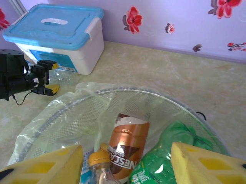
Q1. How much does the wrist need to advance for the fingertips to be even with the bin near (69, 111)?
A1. That'd be 11.8 centimetres.

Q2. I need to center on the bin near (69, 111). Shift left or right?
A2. Left, that's it.

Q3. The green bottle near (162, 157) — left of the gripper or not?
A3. no

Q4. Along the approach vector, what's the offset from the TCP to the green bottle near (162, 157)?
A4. Close to 6.0 centimetres.

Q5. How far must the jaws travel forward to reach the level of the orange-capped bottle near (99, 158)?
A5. That'd be 8.4 centimetres.

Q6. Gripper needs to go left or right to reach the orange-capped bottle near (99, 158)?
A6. Left, judging by the image.

